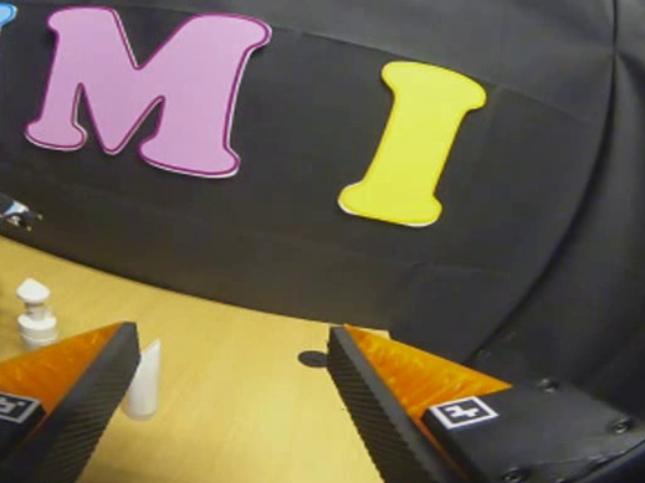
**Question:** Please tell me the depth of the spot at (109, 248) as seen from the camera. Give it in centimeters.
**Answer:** approx. 58.9 centimetres

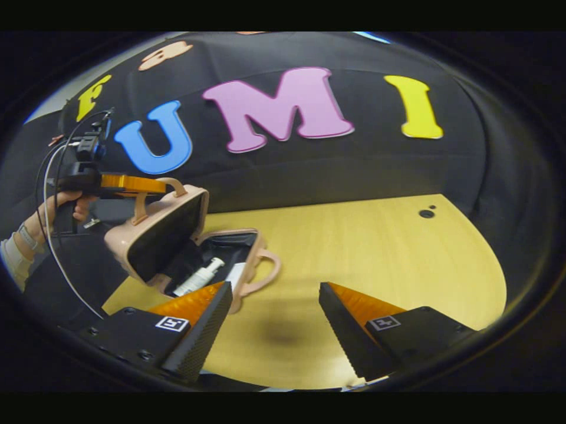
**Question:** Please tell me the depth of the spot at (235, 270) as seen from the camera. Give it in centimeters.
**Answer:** approx. 43.9 centimetres

